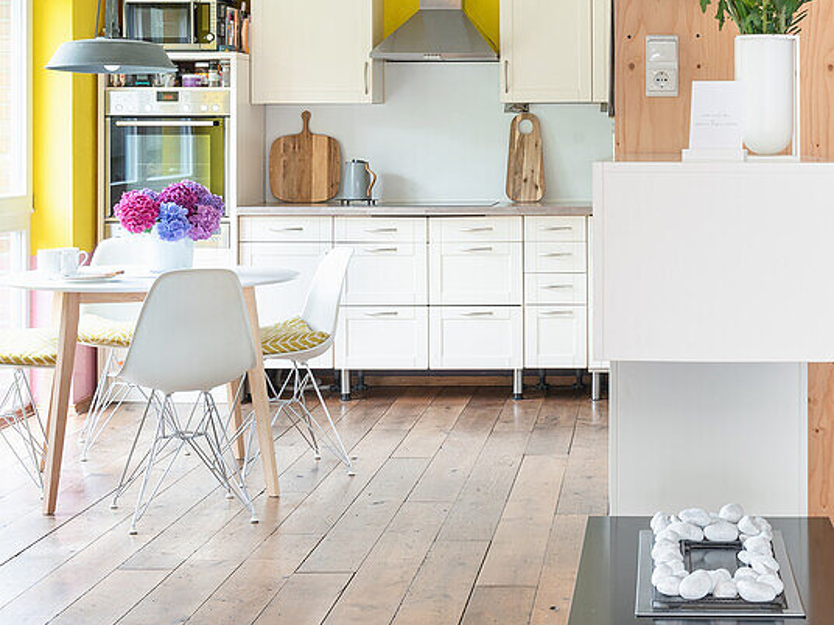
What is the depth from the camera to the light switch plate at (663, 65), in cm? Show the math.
Edges: (661, 34), (661, 97)
True size parallel to the image plane ≈ 15.3 cm
Size in the image = 97 - 34 = 63 px
Focal length ≈ 1350 px
Depth = focal length × true size / size in the image = 1350 × 15.3 / 63 = 327.9 cm
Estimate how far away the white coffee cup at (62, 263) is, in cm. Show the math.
Edges: (36, 261), (85, 261)
True size parallel to the image plane ≈ 17.2 cm
Size in the image = 85 - 36 = 49 px
Depth = focal length × true size / size in the image = 1350 × 17.2 / 49 = 473.9 cm
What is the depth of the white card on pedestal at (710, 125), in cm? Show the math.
Edges: (714, 80), (714, 161)
True size parallel to the image plane ≈ 15.6 cm
Size in the image = 161 - 80 = 81 px
Depth = focal length × true size / size in the image = 1350 × 15.6 / 81 = 260.0 cm
